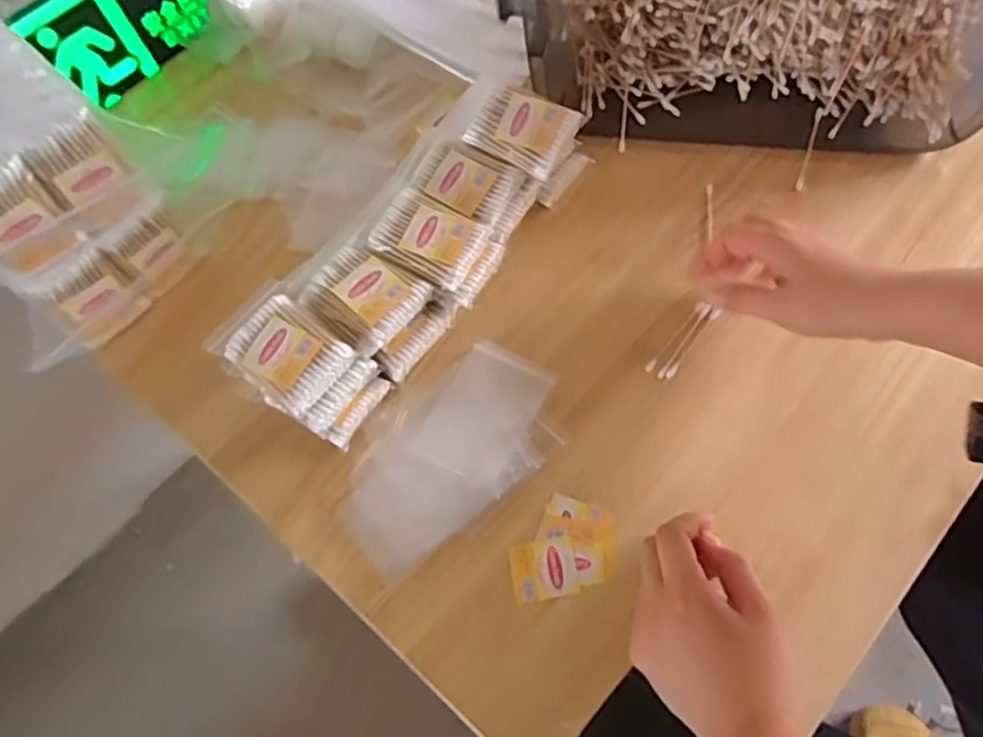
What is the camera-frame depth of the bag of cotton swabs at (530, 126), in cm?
51.6
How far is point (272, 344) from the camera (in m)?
0.467
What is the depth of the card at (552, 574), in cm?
46.6
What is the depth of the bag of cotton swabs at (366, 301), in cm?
49.1
